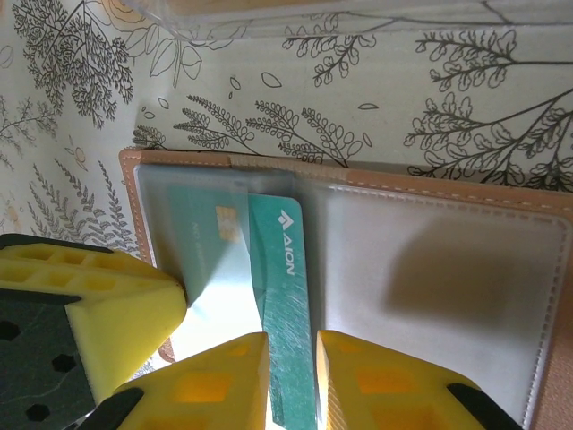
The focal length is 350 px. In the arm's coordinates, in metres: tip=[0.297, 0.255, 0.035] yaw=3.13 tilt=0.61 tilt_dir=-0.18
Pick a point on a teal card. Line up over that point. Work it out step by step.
Teal card: at (285, 296)
Going straight down, the gripper lands at: (322, 318)
Error right in the picture ≈ -0.010 m
Error up in the picture ≈ 0.007 m
Picture right, in the arm's axes = (cos(yaw), sin(yaw)) = (cos(3.13), sin(3.13)) = (-1.000, 0.012)
Picture up, in the arm's axes = (-sin(yaw), cos(yaw)) = (-0.012, -1.000)
Move = error right × picture right + error up × picture up = -0.010 × (-1.000, 0.012) + 0.007 × (-0.012, -1.000) = (0.010, -0.007) m
Goal = tip + move = (0.297, 0.255) + (0.010, -0.007) = (0.307, 0.248) m
Distance to move = √(0.010² + (-0.007)²) = 0.012 m
Lined up already (within 0.02 m)? 0.012 < 0.02, so yes
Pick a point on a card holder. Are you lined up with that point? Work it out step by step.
Card holder: at (421, 260)
Going straight down, the gripper lands at: (322, 318)
Error right in the picture ≈ 0.026 m
Error up in the picture ≈ 0.025 m
Picture right, in the arm's axes = (cos(yaw), sin(yaw)) = (cos(3.13), sin(3.13)) = (-1.000, 0.012)
Picture up, in the arm's axes = (-sin(yaw), cos(yaw)) = (-0.012, -1.000)
Move = error right × picture right + error up × picture up = 0.026 × (-1.000, 0.012) + 0.025 × (-0.012, -1.000) = (-0.026, -0.025) m
Goal = tip + move = (0.297, 0.255) + (-0.026, -0.025) = (0.271, 0.230) m
Distance to move = √((-0.026)² + (-0.025)²) = 0.036 m
Lined up (within 0.02 m)? 0.036 ≥ 0.02, so no
